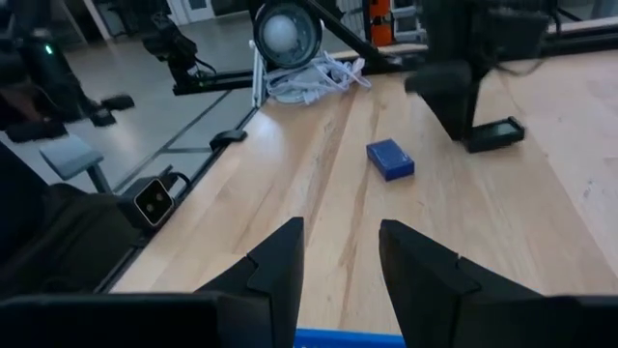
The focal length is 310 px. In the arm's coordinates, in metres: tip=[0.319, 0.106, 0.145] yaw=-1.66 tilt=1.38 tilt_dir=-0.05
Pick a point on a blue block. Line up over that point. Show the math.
Blue block: at (391, 159)
Spot straight below the gripper: below the image
Offset right in the image ≈ 0.059 m
Offset up in the image ≈ 0.230 m
Image right, in the arm's axes = (cos(yaw), sin(yaw)) = (cos(-1.66), sin(-1.66)) = (-0.089, -0.996)
Image up, in the arm's axes = (-sin(yaw), cos(yaw)) = (0.996, -0.089)
Move = offset right × image right + offset up × image up = 0.059 × (-0.089, -0.996) + 0.230 × (0.996, -0.089) = (0.224, -0.079) m
New position = tip + move = (0.319, 0.106) + (0.224, -0.079) = (0.543, 0.027) m
Length of the move = √(0.224² + (-0.079)²) = 0.238 m
Already lined up (within 0.02 m)? 0.238 ≥ 0.02, so no
